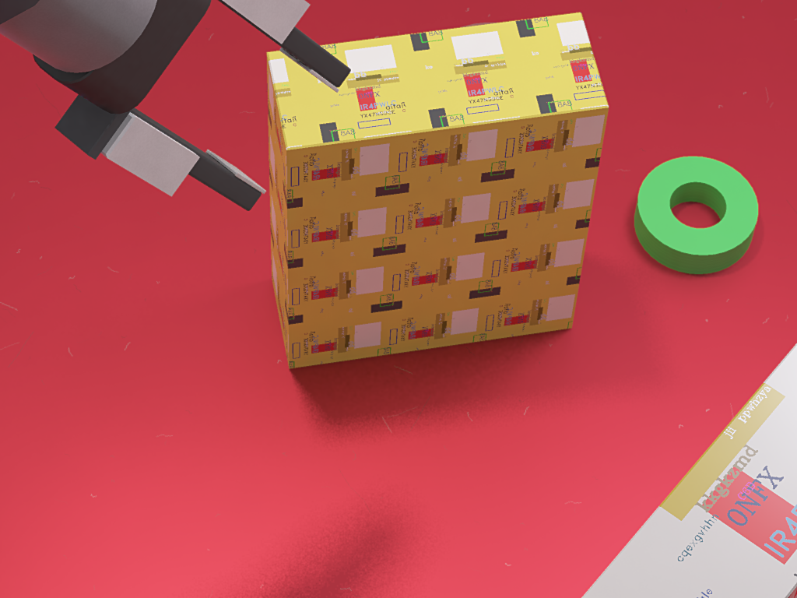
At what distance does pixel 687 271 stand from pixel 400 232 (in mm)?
208

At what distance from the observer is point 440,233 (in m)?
1.258

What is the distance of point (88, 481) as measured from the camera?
130.0cm

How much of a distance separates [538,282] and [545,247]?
3.3 cm

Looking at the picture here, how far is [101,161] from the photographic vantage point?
1413 mm

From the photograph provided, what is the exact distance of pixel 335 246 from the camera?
1.250m

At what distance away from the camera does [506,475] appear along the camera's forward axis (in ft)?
4.297

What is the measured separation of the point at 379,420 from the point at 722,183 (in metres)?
0.242

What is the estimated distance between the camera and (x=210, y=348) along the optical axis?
134.7 cm

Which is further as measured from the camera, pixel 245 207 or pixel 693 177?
pixel 693 177

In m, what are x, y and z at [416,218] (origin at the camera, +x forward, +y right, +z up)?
(1.242, 0.009, 0.040)

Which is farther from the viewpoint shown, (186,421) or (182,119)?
(182,119)

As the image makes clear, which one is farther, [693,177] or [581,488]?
[693,177]

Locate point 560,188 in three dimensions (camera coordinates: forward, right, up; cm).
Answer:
(124.4, 8.2, 5.5)

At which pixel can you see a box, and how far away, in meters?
(433, 188), 1.223 meters

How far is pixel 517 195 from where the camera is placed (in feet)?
4.074

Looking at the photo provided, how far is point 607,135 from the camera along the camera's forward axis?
143.4 cm

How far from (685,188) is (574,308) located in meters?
0.109
